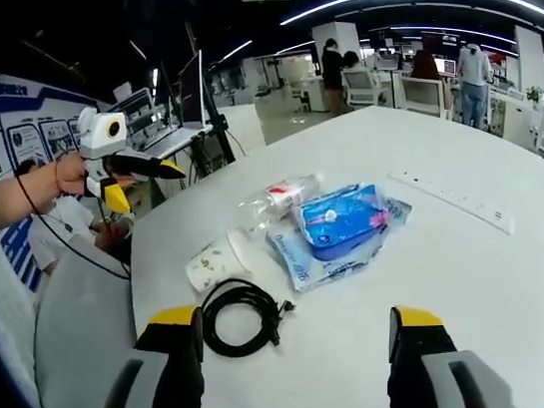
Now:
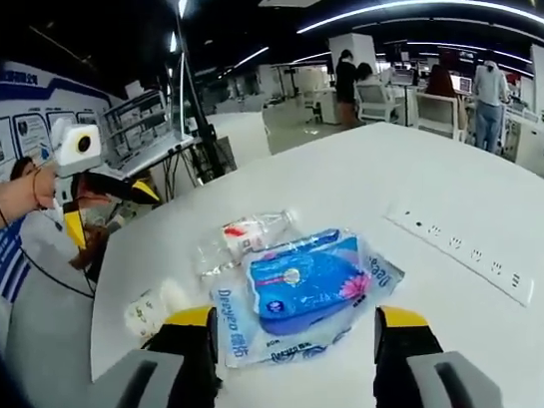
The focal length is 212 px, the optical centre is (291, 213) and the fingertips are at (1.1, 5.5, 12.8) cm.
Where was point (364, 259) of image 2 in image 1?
[381, 200]
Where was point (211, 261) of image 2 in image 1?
[258, 218]
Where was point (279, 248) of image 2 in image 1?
[315, 200]
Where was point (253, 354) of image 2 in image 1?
[313, 276]
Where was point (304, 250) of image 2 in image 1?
[337, 197]
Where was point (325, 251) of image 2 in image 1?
[352, 197]
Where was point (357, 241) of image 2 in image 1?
[375, 188]
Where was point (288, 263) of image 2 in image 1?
[328, 206]
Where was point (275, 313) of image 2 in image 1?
[325, 243]
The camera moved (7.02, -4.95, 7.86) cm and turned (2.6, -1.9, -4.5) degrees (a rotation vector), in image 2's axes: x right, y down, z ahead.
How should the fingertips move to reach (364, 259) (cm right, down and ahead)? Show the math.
In image 1: (381, 200)
Lens distortion: too large to triangulate
Depth ~ 23.3 cm
Right of the camera ~ 8.6 cm
Down from the camera ~ 5.4 cm
From the fingertips = (right, down, depth) - fingertips = (8.6, 5.4, 23.3) - (1.1, 5.5, 12.8) = (7.5, -0.1, 10.5) cm
Between the fingers? no
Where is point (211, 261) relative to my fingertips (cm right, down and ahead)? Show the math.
In image 1: (258, 218)
Lens distortion: too large to triangulate
Depth ~ 27.4 cm
Right of the camera ~ -11.2 cm
Down from the camera ~ 6.7 cm
From the fingertips = (right, down, depth) - fingertips = (-11.2, 6.7, 27.4) - (1.1, 5.5, 12.8) = (-12.3, 1.2, 14.6) cm
Between the fingers? no
